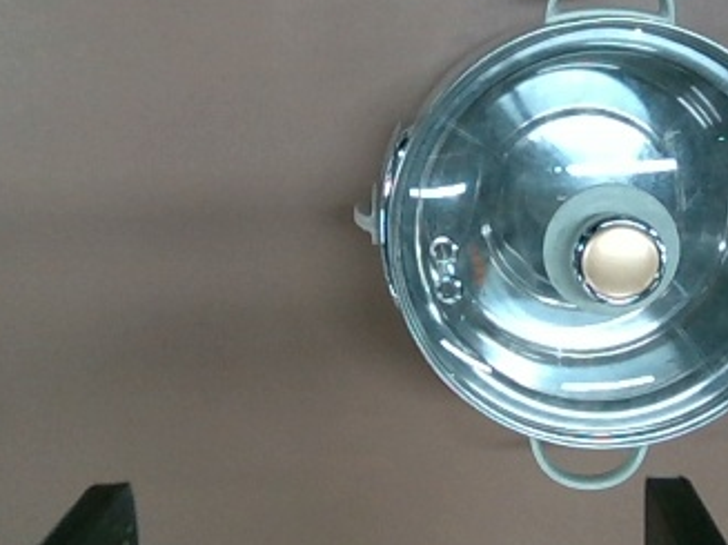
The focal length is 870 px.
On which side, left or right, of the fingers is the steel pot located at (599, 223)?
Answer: right
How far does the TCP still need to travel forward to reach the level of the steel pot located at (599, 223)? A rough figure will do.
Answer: About 26 cm.
